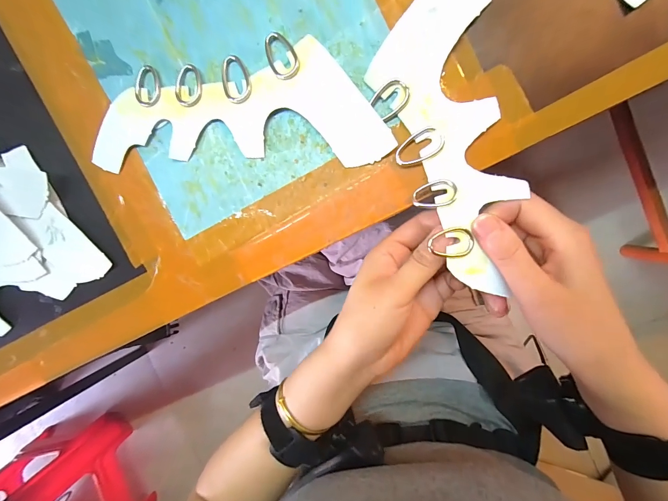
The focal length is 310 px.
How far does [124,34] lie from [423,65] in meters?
0.224

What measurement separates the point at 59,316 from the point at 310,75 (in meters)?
0.290

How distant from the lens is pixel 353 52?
0.708 ft

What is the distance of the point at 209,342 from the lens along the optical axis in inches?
45.86

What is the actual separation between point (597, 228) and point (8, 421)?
1.560 metres

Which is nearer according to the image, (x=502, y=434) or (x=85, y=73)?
(x=85, y=73)

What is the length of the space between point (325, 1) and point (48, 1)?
0.216 meters

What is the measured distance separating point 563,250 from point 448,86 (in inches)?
4.92

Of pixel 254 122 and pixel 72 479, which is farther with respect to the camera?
pixel 72 479

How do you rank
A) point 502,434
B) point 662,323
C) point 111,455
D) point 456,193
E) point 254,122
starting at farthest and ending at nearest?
point 111,455
point 662,323
point 502,434
point 254,122
point 456,193

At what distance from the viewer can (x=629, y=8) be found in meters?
0.191

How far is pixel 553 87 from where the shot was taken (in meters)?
0.201

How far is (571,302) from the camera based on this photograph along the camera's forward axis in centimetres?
17.9

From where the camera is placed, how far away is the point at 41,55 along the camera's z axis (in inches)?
9.70

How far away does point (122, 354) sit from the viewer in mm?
976

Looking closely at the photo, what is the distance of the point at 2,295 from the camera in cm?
27.7

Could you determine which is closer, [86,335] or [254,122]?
[254,122]

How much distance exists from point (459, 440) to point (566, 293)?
0.192 m

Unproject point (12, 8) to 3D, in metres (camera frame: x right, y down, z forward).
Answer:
(-0.250, -0.188, 0.243)

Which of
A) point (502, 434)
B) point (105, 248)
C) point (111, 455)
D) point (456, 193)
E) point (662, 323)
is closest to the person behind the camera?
point (456, 193)

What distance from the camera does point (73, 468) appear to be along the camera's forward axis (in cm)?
98.6

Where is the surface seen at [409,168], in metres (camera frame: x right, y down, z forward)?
(0.053, -0.057, 0.218)

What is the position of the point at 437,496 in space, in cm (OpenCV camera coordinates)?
(6.2, 14.6, 18.6)
